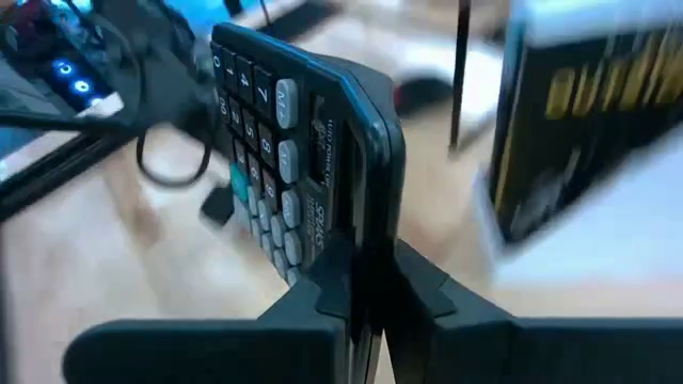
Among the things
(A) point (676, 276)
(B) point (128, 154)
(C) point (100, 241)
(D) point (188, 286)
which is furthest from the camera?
(B) point (128, 154)

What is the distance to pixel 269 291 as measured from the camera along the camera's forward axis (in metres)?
0.356

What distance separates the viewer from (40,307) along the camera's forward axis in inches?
16.71

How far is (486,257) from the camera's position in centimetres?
31.9

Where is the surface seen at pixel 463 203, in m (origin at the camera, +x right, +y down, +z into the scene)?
(0.128, 0.011, 0.358)

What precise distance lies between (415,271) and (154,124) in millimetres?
305

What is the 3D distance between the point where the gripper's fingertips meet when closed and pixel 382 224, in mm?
31

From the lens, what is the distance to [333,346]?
0.034 m

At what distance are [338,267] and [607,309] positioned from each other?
0.971ft

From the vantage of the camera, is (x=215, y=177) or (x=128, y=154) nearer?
(x=215, y=177)

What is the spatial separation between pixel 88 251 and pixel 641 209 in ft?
2.068

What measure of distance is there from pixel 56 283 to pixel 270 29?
21.60 inches

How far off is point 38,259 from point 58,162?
0.621 feet

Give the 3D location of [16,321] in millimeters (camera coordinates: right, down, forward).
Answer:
(-396, 158, 420)

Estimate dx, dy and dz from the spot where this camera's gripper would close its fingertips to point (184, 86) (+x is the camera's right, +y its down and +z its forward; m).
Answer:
(-0.149, -0.112, 0.196)

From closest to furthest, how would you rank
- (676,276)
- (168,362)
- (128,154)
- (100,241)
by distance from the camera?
(168,362), (676,276), (100,241), (128,154)

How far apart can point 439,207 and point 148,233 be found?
1.197 ft

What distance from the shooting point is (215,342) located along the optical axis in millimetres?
34

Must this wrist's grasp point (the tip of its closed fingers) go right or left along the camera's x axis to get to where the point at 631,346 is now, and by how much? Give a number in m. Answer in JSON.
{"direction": "right", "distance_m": 0.019}

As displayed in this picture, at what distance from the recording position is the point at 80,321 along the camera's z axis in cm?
39.5

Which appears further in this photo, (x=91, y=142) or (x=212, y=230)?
(x=91, y=142)

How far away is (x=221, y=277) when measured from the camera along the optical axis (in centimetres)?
38.0

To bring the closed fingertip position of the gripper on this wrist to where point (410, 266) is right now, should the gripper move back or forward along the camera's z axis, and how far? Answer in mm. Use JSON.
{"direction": "back", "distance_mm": 30}

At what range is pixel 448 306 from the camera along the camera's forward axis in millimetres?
62

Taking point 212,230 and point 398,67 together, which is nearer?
point 212,230

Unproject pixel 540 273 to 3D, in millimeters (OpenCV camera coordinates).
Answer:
(175, 71, 299)

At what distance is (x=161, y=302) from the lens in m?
0.381
